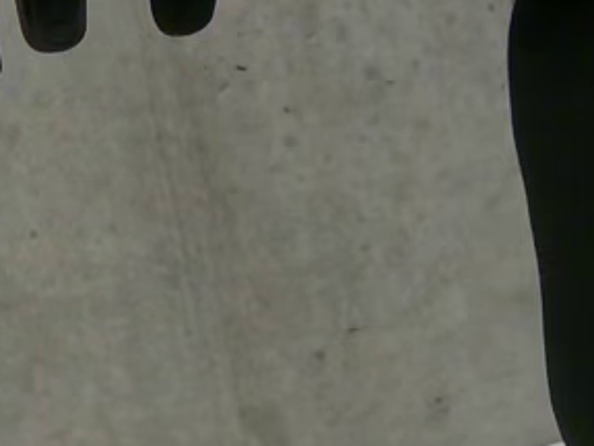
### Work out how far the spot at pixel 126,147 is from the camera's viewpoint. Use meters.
roughly 0.711 m

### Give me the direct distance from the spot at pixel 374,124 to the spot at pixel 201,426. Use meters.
roughly 0.327 m

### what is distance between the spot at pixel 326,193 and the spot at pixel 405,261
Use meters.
roughly 0.104 m

